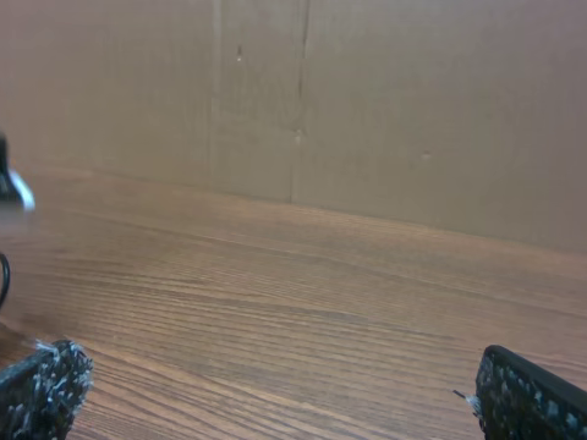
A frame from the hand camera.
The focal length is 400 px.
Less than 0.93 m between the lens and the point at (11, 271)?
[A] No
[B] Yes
[B] Yes
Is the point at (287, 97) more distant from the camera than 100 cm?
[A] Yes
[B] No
[B] No
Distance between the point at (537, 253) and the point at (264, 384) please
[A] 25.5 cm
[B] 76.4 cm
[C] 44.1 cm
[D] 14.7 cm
[C] 44.1 cm
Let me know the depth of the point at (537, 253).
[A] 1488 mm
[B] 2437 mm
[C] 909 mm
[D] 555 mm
[D] 555 mm
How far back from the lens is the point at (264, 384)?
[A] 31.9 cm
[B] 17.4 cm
[A] 31.9 cm
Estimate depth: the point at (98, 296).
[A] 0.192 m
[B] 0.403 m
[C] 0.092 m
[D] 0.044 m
[B] 0.403 m
